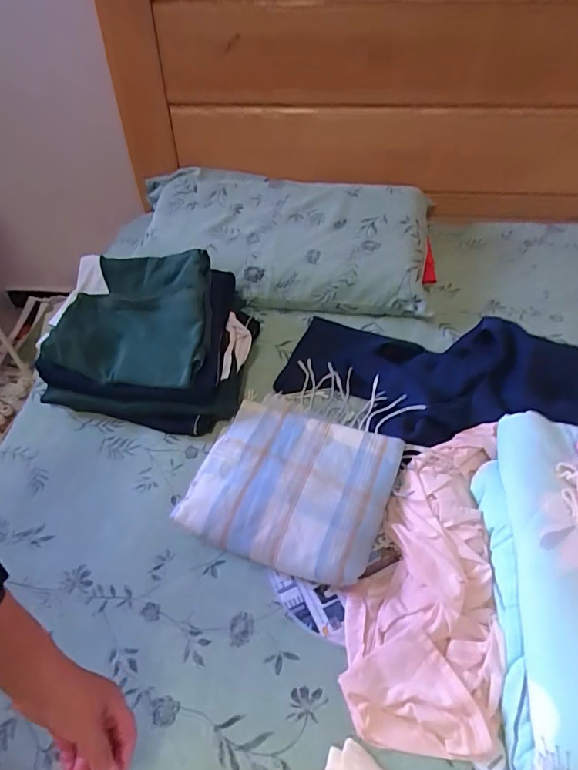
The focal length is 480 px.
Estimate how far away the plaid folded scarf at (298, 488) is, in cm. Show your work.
Opposite edges: (331, 362), (260, 564)
Real span ≈ 32.5 cm
Apparent span = √((331 - 260)² + (564 - 362)²) = 214 px
Depth = focal length × real span / apparent span = 480 × 32.5 / 214 = 72.9 cm
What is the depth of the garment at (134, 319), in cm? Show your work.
Opposite edges: (39, 344), (209, 344)
Real span ≈ 27.9 cm
Apparent span = 209 - 39 = 170 px
Depth = focal length × real span / apparent span = 480 × 27.9 / 170 = 78.8 cm
